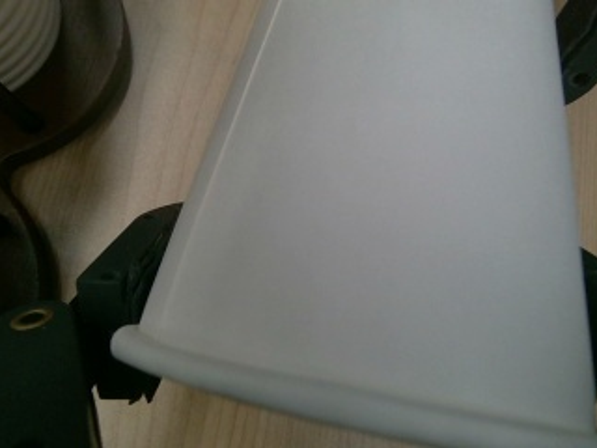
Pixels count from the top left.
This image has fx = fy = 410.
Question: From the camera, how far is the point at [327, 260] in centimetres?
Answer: 6.8 centimetres.

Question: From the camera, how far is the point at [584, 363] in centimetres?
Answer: 6.2 centimetres.

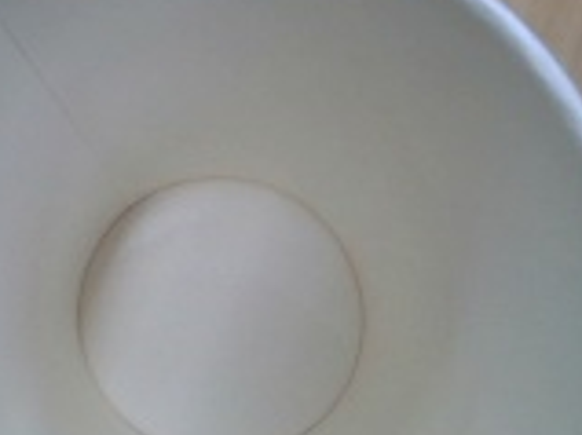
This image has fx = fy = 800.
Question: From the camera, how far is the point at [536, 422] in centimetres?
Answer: 8.4 centimetres.

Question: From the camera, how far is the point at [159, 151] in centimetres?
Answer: 11.3 centimetres.

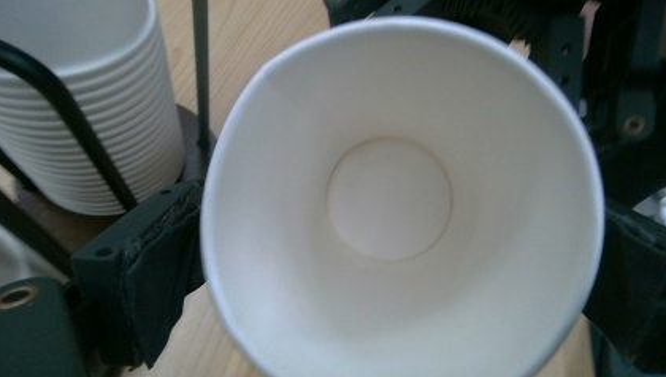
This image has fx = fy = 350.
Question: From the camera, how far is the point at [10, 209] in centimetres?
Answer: 9.4 centimetres.

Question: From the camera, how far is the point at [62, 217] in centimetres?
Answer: 17.7 centimetres.

